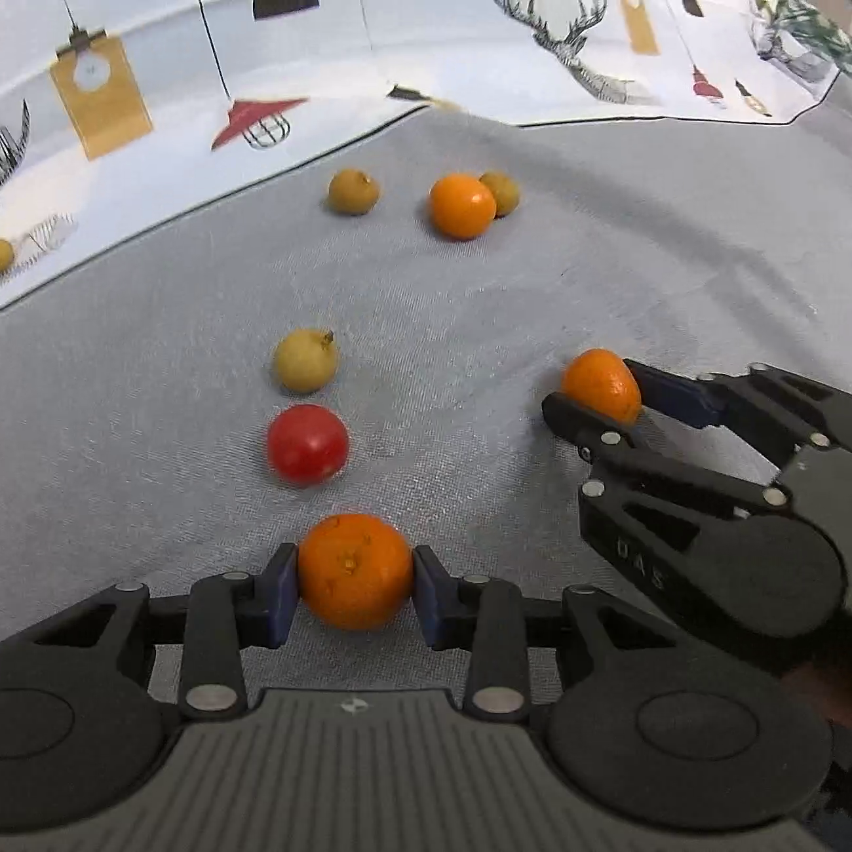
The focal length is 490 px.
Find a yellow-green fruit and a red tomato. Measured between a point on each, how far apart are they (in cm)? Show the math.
Yellow-green fruit: at (305, 359), depth ≈ 19.1 cm
Red tomato: at (307, 445), depth ≈ 17.2 cm
Gap in the image plane ≈ 3.4 cm
Depth gap = 19.1 - 17.2 = 1.9 cm
Distance = √(gap in the image plane² + depth gap²) = √(3.4² + 1.9²) = 3.9 cm
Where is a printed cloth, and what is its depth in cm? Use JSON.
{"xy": [144, 163], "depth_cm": 29.0}
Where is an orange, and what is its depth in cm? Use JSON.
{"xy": [602, 383], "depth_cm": 17.3}
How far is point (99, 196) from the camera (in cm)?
27.9
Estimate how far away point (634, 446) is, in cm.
14.2
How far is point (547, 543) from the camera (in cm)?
16.9
